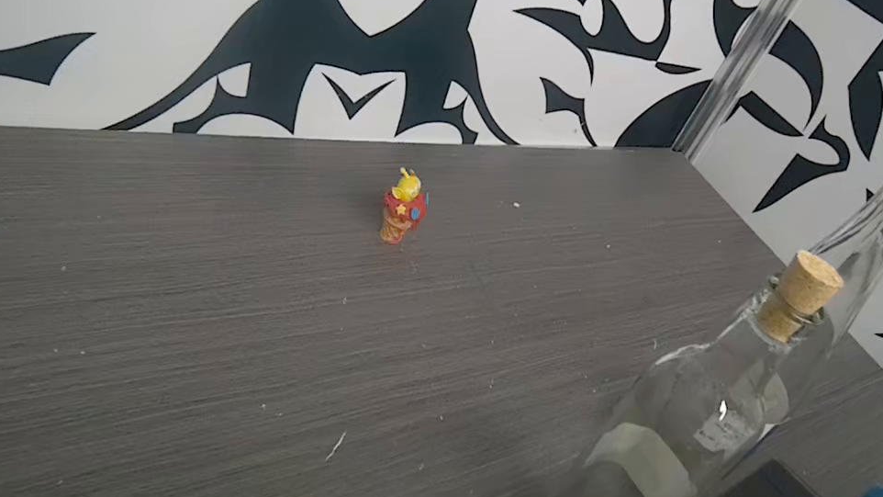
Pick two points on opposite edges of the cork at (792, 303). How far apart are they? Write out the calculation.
True size ≈ 3.9 cm
Edge pixels: (769, 334), (825, 262)
Size in the image = sqrt((825 - 769)^2 + (334 - 262)^2) = 91 px
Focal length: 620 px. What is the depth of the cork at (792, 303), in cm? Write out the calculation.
Distance = focal length * true size / size in the image = 620 * 3.9 / 91 = 26.6 cm
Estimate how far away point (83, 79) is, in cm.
54.6
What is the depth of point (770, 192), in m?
0.936
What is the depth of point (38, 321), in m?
0.412
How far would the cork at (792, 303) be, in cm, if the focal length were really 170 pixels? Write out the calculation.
Distance = focal length * true size / size in the image = 170 * 3.9 / 91 = 7.3 cm
